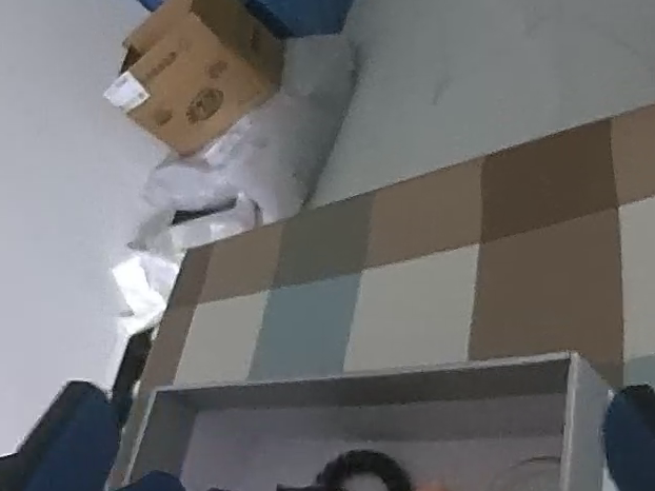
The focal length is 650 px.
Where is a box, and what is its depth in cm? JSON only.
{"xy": [200, 62], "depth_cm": 109.9}
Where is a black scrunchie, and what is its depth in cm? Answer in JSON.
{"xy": [358, 462], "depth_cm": 23.6}
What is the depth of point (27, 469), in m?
0.08
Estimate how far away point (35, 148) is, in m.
1.06
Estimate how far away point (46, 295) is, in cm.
103.3
